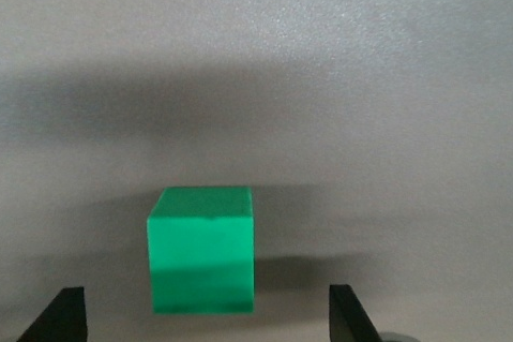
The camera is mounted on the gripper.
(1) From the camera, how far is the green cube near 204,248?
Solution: Somewhere near 14 centimeters.
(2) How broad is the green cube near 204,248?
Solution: Approximately 4 centimeters.
